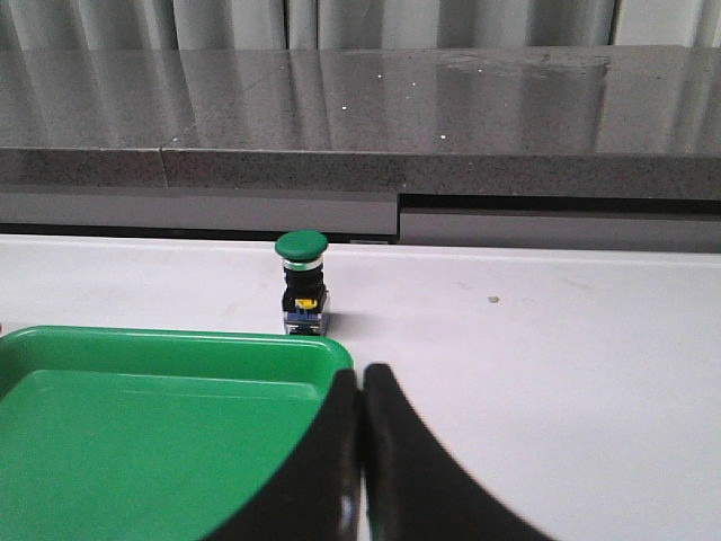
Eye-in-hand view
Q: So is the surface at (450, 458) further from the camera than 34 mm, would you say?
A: yes
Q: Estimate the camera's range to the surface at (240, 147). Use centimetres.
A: Around 52.3 cm.
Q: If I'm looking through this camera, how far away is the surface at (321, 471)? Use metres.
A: Approximately 0.075 m.
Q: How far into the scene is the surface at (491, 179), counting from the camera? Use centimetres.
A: 49.7 cm or so.
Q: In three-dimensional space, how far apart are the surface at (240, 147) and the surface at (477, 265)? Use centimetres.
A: About 24.7 cm apart.
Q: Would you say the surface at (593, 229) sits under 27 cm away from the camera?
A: no
